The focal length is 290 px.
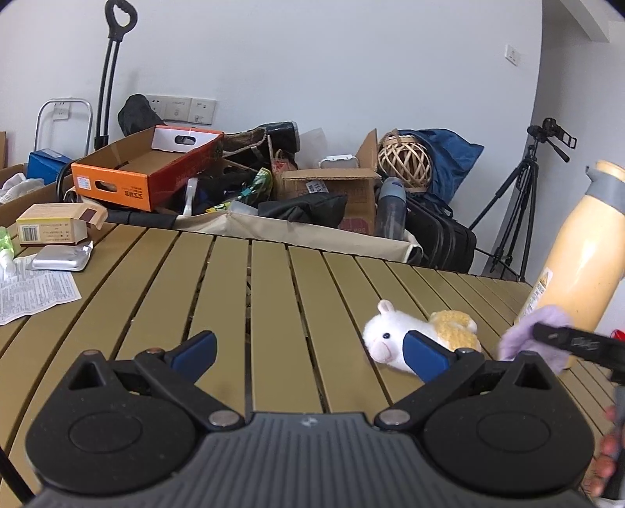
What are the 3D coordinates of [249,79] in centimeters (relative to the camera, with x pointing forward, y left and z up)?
(82.9, 20.6, 60.8)

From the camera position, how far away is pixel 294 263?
1.451ft

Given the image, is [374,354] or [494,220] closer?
[374,354]

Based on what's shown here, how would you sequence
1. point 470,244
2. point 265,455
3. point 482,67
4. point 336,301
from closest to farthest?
point 265,455, point 336,301, point 470,244, point 482,67

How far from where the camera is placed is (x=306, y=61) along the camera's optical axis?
828mm

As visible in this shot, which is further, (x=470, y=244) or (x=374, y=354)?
(x=470, y=244)

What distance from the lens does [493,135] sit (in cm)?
103.9

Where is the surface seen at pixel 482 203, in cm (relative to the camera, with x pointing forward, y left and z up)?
(115.2, -78.5, 26.6)

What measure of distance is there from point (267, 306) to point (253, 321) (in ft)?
0.11

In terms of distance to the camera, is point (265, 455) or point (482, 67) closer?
point (265, 455)

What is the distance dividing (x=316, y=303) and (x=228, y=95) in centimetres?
82.8

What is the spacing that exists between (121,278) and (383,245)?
1.519ft

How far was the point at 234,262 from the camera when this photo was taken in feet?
1.33

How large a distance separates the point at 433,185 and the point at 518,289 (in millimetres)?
468

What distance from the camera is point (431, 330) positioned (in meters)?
0.26

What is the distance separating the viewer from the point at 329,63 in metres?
0.84

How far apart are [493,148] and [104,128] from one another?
4.877 feet

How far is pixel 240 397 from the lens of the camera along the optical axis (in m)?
0.21

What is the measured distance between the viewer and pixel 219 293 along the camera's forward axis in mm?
326

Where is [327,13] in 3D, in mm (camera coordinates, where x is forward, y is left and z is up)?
(751, -58, 875)

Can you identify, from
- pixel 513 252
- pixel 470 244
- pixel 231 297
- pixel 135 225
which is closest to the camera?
pixel 231 297

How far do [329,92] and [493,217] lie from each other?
92.1cm

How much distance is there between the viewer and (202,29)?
707 mm
